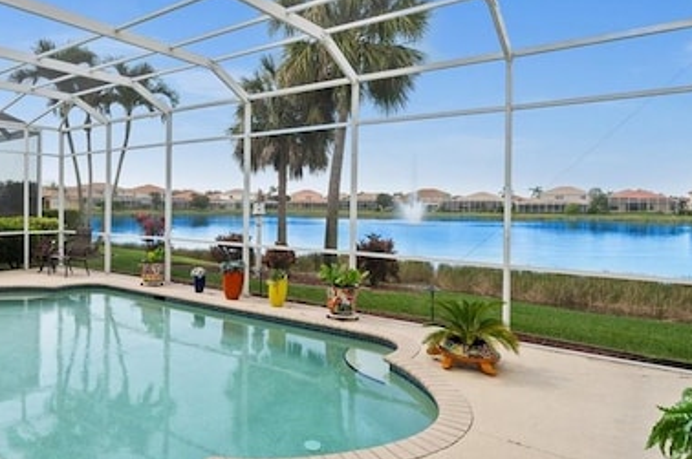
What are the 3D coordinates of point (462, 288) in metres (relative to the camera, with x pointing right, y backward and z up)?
(2.01, -9.96, -1.04)

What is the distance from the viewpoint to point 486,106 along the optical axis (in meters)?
6.92

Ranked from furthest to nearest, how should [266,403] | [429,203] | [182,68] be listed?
1. [429,203]
2. [182,68]
3. [266,403]

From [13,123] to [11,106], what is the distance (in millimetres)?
639

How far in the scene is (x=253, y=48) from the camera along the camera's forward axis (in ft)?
24.3

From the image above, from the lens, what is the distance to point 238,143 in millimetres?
13025

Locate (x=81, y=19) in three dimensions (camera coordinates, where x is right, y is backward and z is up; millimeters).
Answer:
(-3421, -6137, 2726)

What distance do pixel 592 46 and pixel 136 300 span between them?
8.08 meters

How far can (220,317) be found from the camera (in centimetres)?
826

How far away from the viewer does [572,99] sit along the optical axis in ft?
21.0

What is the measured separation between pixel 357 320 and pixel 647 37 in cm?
474

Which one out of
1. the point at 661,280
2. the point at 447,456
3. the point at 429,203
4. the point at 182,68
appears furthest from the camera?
the point at 429,203

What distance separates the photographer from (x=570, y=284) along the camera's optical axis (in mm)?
9510

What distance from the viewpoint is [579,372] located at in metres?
5.83

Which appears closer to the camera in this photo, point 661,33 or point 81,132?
point 661,33

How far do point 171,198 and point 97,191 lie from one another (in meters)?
5.29

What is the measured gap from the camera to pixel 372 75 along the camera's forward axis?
7600mm

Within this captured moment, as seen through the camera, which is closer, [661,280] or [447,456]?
[447,456]

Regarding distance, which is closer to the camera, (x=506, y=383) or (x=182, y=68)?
(x=506, y=383)

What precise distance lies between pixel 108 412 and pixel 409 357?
10.3 feet

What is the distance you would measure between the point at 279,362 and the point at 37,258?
8.81m

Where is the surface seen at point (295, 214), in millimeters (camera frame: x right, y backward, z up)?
(-1382, -13406, 398)

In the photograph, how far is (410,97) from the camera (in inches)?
428
